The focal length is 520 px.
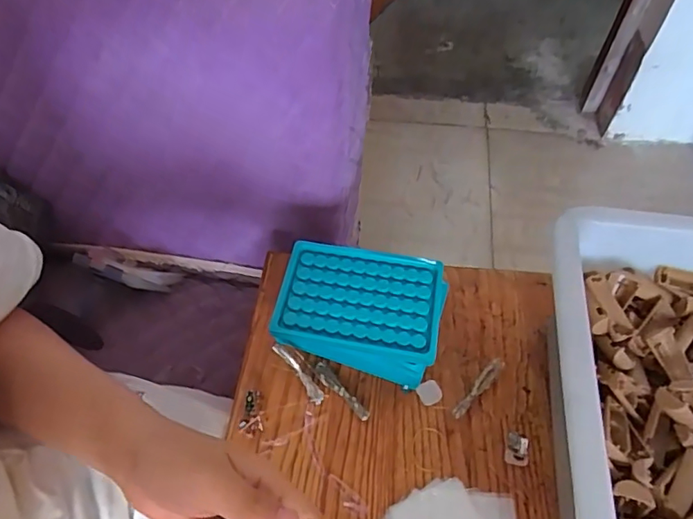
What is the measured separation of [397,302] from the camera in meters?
0.43

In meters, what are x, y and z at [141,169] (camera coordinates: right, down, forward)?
(-0.213, -0.094, 0.525)

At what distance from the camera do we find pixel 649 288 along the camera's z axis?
425mm

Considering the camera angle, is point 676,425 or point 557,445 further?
point 557,445

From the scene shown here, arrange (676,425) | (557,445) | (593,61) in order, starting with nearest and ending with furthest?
(676,425) < (557,445) < (593,61)

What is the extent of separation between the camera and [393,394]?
0.44 m

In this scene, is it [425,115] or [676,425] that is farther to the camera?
[425,115]

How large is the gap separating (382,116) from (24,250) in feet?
4.11

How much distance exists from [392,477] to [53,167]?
45.9cm

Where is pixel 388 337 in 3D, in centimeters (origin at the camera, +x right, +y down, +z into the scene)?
(3.3, 6.2, 41.6)

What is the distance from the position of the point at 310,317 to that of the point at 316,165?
6.06 inches

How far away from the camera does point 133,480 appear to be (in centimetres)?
26.8

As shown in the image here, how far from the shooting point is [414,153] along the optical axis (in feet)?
4.43

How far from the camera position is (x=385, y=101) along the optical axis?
1486 millimetres

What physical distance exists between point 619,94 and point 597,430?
4.789 feet

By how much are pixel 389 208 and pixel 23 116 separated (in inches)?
37.90

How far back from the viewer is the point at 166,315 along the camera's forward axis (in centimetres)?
58.7

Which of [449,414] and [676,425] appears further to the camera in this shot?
[449,414]

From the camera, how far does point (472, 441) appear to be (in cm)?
42.6

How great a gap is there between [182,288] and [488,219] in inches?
34.53

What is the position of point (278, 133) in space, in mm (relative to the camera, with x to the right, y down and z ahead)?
(-63, -116, 470)

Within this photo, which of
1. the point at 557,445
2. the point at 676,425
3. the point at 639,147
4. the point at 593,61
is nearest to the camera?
the point at 676,425

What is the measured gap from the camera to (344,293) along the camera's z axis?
17.25 inches
